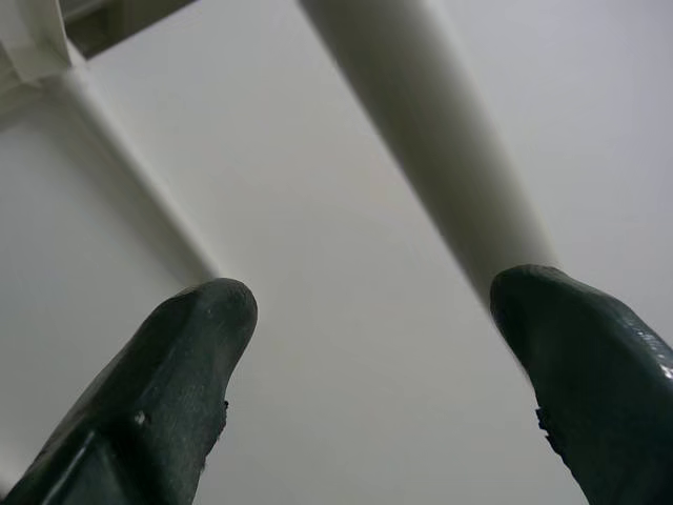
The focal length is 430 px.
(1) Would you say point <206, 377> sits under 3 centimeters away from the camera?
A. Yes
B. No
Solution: B
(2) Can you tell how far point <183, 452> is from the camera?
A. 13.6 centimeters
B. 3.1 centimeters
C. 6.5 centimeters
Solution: C
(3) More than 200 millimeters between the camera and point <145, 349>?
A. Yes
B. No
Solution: B
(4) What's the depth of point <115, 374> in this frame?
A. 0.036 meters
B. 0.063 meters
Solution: B
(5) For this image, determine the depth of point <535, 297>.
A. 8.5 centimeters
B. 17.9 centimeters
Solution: A
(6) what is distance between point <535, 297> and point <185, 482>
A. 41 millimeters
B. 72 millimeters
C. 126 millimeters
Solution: B
